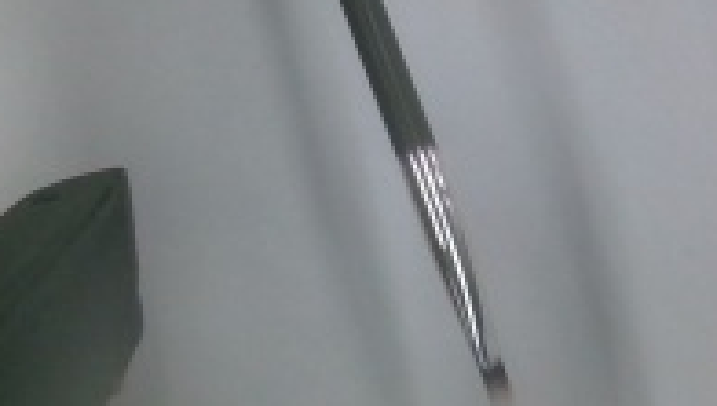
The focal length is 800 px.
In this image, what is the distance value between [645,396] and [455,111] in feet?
0.225

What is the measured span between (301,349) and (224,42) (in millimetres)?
67

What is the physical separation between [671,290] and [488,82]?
0.056 meters

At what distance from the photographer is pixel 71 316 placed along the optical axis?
3.23 inches

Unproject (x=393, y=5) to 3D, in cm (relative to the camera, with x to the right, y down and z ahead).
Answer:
(0.8, -4.3, 16.9)

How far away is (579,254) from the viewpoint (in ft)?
0.525

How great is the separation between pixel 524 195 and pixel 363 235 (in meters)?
0.034

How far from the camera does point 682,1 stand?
0.538ft

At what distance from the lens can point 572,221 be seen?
0.161m

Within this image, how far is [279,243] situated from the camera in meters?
0.165

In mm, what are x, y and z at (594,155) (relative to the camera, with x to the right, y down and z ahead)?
(49, -10, 162)

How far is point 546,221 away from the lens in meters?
0.161

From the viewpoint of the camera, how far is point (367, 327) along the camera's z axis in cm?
16.2

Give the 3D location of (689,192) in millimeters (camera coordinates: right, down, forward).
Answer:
(68, -2, 160)

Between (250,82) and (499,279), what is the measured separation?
0.218 ft

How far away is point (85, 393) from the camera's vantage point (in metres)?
0.086

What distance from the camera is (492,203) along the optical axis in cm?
16.3

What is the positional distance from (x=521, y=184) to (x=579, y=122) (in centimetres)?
1.8
